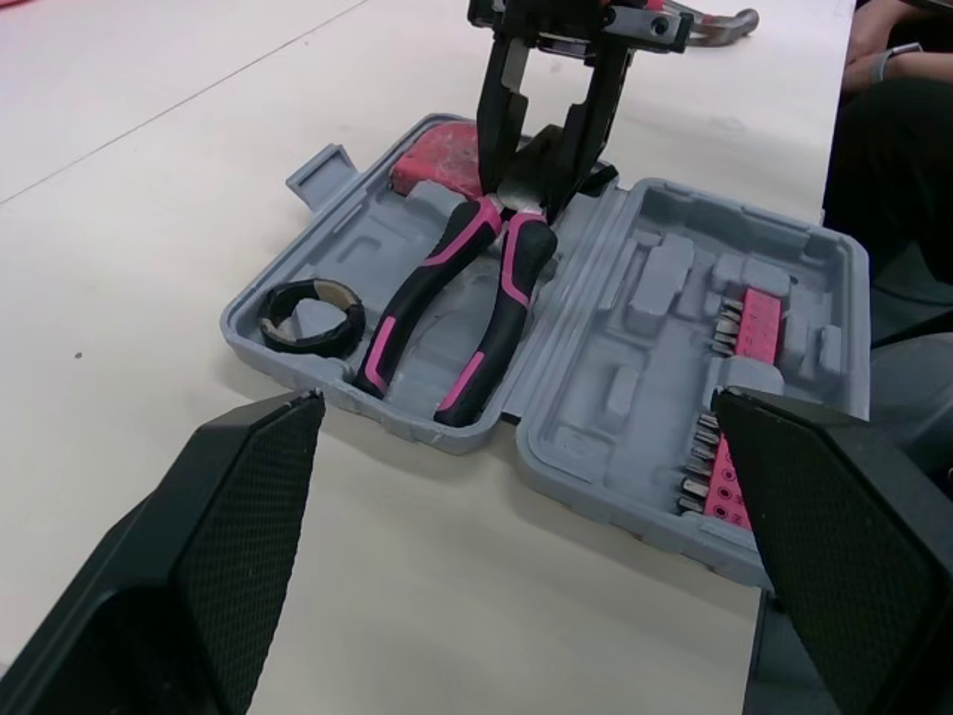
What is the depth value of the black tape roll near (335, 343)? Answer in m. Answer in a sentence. The distance between the lens and the black tape roll near (335, 343) is 0.233 m.
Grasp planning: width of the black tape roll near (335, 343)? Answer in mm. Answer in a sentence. The estimated width of the black tape roll near (335, 343) is 42 mm.
